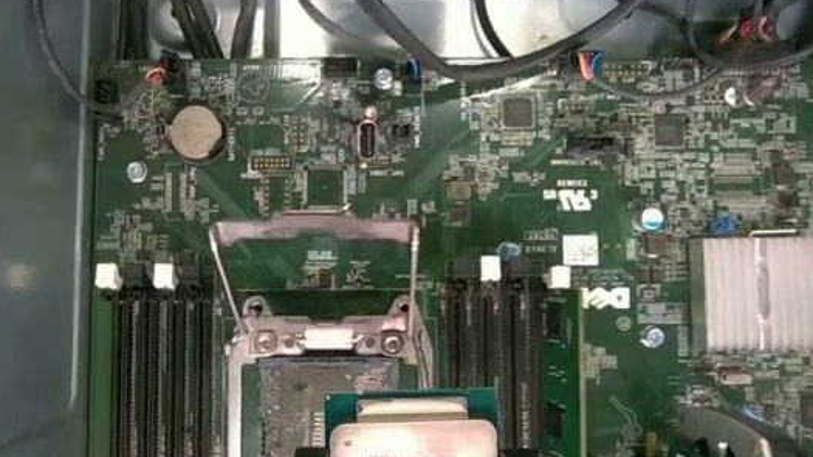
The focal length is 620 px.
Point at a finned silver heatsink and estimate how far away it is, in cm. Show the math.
Position in the image: (759, 292)
Edge pixels: (756, 239), (759, 351)
Apparent span = √((759 − 756)² + (351 − 239)²) = 112 px
Real span ≈ 4.1 cm
Distance from the camera = focal length × real span ÷ apparent span = 620 × 4.1 ÷ 112 = 22.7 cm
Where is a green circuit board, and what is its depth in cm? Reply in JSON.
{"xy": [542, 168], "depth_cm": 23.4}
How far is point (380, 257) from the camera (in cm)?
23.2
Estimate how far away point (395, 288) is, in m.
0.231
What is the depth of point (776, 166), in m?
0.233
